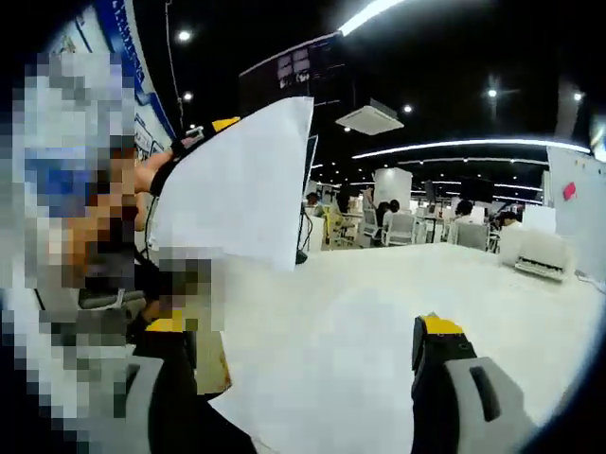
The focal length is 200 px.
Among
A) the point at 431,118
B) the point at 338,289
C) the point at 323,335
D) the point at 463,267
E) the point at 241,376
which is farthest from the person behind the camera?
the point at 431,118

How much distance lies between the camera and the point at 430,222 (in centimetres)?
322.6

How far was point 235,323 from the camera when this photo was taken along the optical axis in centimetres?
20.0

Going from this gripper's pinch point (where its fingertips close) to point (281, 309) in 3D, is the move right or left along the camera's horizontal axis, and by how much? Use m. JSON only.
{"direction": "left", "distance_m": 0.041}

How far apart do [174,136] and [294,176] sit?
16.238 feet

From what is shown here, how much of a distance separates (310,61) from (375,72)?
230.8 centimetres

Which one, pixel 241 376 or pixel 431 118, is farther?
pixel 431 118

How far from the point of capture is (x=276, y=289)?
30.6 cm

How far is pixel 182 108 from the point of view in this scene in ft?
9.59

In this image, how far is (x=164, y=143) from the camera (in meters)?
3.00

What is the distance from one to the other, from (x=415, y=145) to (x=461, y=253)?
168.64 inches

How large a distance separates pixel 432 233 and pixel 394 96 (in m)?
2.54

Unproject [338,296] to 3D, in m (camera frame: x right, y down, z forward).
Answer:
(0.053, 0.105, 0.295)

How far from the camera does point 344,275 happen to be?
0.39 m

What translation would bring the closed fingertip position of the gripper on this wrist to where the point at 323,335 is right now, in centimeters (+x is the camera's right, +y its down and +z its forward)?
(1.0, 6.1, 6.8)

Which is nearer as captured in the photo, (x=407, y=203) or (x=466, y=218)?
(x=466, y=218)

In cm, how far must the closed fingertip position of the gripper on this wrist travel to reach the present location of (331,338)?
9.0

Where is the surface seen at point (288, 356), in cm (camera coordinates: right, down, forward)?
(-1.5, 11.8, 15.9)

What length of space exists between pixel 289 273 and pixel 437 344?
0.33 m

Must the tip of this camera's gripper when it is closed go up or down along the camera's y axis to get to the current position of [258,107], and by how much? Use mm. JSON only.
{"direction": "up", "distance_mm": 623}

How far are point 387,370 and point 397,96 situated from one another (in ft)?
11.75

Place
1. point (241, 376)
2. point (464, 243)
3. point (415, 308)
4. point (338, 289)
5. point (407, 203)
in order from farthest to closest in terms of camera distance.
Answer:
point (407, 203), point (464, 243), point (338, 289), point (415, 308), point (241, 376)

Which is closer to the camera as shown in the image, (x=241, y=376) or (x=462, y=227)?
(x=241, y=376)

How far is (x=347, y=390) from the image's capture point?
11.6cm

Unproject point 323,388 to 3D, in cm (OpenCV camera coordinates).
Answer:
(1.5, 12.5, 11.9)

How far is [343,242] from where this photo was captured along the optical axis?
15.455 feet

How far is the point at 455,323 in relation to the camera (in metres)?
0.19
